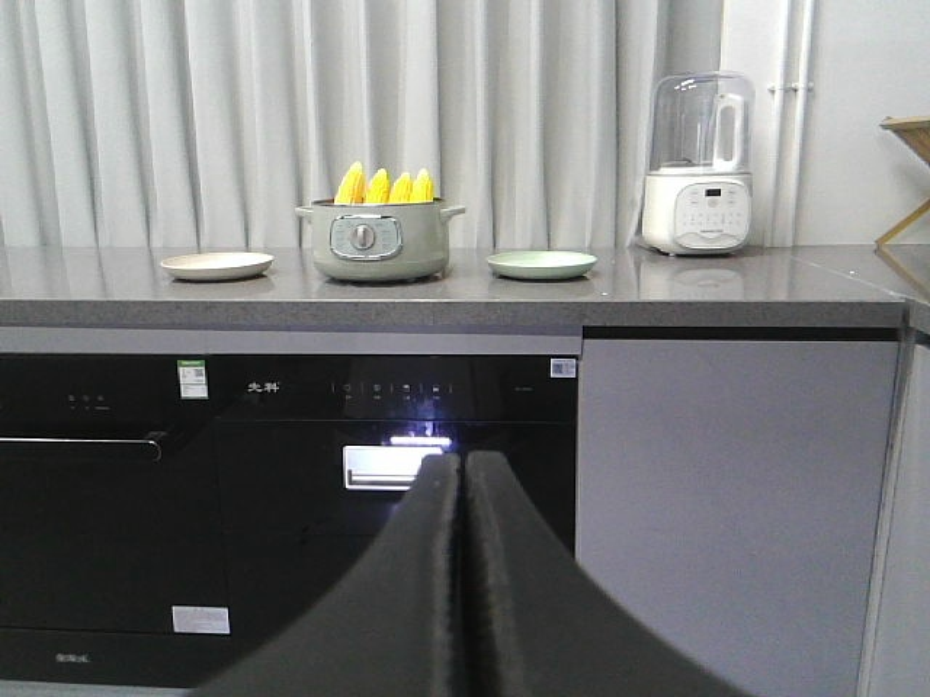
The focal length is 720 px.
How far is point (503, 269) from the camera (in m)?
1.236
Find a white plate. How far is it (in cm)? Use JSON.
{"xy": [544, 269], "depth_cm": 120.0}
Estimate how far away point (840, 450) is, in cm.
109.8
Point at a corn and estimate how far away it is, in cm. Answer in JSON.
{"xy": [401, 188], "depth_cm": 132.5}
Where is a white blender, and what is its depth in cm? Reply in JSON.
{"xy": [699, 180], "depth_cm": 142.1}
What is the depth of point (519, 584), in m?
0.079
